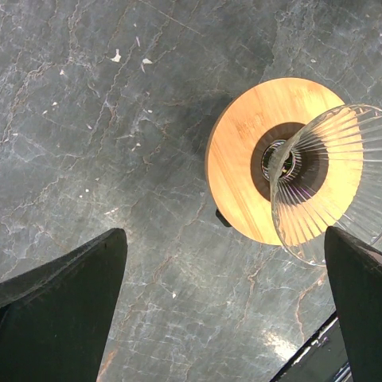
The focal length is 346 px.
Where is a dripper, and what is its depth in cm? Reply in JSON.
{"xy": [331, 183], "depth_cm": 25.9}
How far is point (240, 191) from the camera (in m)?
0.24
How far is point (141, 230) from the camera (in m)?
0.32
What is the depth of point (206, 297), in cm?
35.3
